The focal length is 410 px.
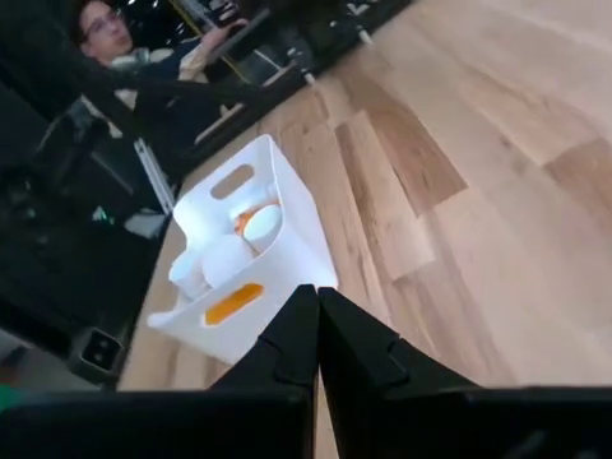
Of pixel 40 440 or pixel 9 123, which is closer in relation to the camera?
pixel 40 440

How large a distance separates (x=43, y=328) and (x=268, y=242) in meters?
3.093

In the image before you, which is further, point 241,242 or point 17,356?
point 17,356

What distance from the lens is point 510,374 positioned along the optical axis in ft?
0.714

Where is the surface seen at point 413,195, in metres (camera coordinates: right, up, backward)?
(0.090, 0.028, -0.354)

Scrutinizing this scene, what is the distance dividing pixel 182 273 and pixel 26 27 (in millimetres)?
554

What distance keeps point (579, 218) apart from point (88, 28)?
1643 millimetres

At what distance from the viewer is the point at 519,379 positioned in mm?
213

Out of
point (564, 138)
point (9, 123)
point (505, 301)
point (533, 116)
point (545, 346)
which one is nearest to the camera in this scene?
point (545, 346)

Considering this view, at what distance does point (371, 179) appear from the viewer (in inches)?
16.10

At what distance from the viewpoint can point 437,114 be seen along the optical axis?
409 mm

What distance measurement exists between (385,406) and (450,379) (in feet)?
0.039

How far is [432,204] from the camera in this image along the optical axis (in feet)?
1.093

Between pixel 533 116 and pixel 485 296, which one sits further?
pixel 533 116

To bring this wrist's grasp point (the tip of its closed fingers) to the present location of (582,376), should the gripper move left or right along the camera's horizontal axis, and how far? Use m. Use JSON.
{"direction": "right", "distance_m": 0.124}

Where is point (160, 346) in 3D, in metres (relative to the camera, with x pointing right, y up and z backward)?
(-0.163, -0.130, -0.449)

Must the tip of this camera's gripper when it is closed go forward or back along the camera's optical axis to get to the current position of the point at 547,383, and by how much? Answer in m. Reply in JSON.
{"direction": "forward", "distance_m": 0.095}

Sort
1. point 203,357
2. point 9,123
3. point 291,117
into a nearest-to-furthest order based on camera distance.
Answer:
1. point 203,357
2. point 291,117
3. point 9,123

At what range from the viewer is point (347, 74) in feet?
2.069

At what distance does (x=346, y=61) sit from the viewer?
67.4 cm

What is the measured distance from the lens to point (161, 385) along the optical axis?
0.399 meters

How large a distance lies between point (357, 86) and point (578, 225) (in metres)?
0.392

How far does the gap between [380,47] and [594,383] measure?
0.546 metres

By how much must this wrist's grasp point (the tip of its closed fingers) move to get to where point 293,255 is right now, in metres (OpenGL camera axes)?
(-0.013, 0.000, -0.184)

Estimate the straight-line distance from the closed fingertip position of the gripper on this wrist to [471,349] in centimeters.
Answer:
16.4

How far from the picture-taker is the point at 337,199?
42.2 cm

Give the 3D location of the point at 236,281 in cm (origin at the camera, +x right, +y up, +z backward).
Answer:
(-4.9, -3.6, -28.4)
